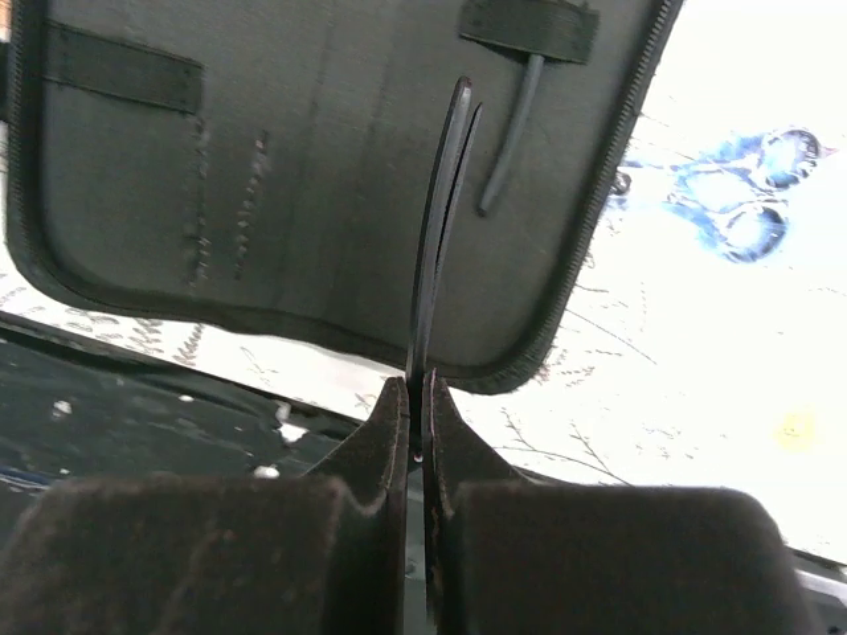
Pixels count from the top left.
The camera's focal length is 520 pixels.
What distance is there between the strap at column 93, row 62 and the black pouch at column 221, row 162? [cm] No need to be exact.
It comes to 5 cm.
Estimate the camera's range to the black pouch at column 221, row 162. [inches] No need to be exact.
Around 8 in.
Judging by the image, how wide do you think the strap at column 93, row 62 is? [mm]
Roughly 18 mm.
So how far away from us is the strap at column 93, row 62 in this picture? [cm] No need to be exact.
Maybe 18 cm.
